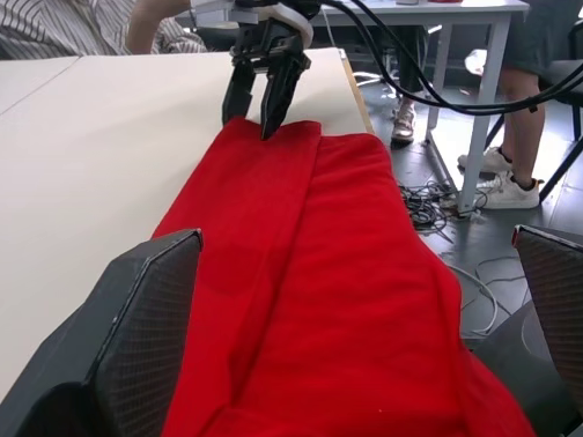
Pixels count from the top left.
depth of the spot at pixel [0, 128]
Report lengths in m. Close to 0.462 m.
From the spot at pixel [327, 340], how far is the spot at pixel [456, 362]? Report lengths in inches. The distance is about 2.2 in.
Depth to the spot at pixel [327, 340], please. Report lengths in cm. 21.1 cm or so.
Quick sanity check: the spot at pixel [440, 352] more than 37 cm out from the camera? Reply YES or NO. NO
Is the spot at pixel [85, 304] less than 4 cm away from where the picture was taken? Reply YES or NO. NO
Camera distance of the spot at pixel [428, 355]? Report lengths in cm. 20.1 cm.
